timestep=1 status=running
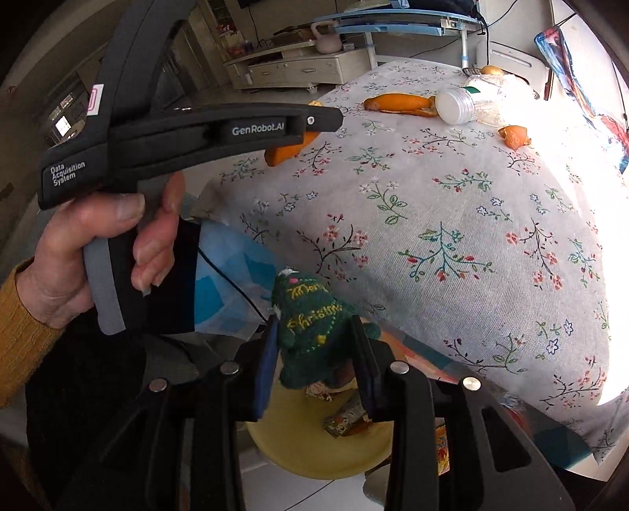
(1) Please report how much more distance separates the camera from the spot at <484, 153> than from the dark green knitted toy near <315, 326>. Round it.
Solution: About 6 centimeters.
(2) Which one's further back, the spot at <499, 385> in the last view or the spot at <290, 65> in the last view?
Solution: The spot at <290, 65> in the last view.
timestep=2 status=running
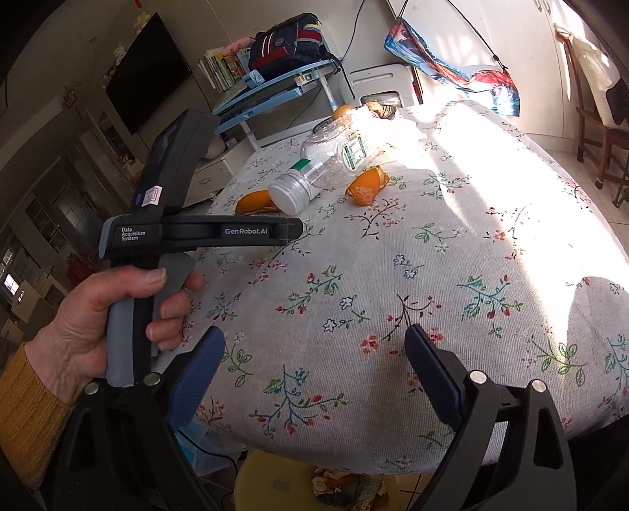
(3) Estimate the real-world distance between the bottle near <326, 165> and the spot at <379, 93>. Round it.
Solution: About 101 centimeters.
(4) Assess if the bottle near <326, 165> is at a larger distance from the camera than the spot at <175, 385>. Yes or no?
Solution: Yes.
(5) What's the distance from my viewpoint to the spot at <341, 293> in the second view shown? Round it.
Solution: About 16 centimeters.
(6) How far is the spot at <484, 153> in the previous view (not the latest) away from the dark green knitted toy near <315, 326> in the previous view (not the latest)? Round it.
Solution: About 23 centimeters.
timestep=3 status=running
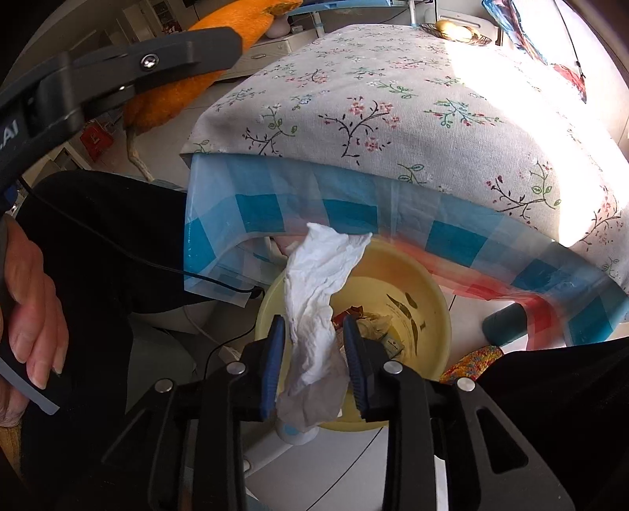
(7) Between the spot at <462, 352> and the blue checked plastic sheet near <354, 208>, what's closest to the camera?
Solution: The blue checked plastic sheet near <354, 208>.
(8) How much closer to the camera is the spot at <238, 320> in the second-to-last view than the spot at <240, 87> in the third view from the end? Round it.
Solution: 176 centimeters.
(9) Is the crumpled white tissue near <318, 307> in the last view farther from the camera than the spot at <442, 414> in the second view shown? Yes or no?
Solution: Yes.
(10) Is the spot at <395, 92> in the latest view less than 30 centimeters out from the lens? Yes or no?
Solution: Yes.
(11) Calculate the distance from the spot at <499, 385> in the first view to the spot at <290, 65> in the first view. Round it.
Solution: About 193 centimeters.
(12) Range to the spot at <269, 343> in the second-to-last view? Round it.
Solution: About 15 centimeters.
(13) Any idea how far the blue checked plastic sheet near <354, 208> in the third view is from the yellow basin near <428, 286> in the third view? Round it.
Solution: About 12 centimeters.
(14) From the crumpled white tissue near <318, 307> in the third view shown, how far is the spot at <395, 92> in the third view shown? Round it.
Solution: About 16 centimeters.
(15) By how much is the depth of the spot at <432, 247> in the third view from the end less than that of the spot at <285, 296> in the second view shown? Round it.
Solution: 4 centimeters.
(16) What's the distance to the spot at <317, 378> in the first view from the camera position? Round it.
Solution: About 11 centimeters.
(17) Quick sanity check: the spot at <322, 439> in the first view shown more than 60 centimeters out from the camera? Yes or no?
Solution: No.
